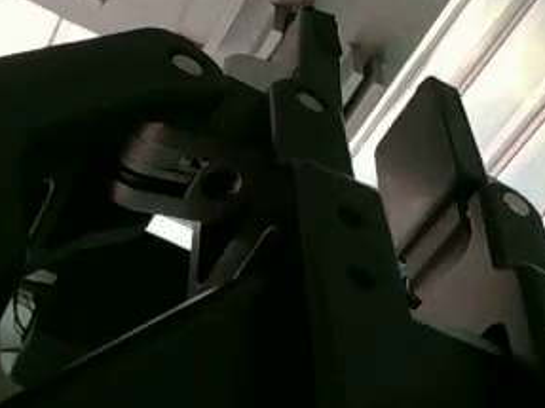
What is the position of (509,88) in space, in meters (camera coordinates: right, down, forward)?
(0.103, -0.050, 0.319)

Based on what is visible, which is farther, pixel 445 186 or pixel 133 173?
pixel 445 186

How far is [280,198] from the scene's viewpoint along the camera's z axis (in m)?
0.097

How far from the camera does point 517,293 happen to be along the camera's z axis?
0.329 ft

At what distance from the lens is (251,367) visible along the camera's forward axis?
7.8cm

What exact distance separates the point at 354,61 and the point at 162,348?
23.5 cm

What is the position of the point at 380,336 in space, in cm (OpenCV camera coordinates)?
(1.1, 1.4, 7.9)

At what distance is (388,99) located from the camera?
0.325m

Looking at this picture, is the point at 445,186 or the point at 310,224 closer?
the point at 310,224

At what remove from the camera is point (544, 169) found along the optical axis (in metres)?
0.342

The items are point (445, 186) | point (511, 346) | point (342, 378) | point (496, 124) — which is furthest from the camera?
point (496, 124)

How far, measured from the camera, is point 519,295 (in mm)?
99

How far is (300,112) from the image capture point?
11.7 cm

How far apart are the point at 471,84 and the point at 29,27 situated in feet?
0.624

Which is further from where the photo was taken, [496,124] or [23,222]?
[496,124]

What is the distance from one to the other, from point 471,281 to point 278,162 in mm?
35

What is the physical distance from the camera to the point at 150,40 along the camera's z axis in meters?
0.114

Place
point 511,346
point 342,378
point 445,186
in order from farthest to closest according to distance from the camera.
point 445,186
point 511,346
point 342,378

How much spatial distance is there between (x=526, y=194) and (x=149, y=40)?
27.5 centimetres

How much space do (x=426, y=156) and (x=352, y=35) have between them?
0.567ft

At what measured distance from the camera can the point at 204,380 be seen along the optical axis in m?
0.074

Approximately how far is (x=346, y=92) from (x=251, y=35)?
0.047 meters

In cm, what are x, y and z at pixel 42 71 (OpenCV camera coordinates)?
(-3.0, -1.7, 9.8)
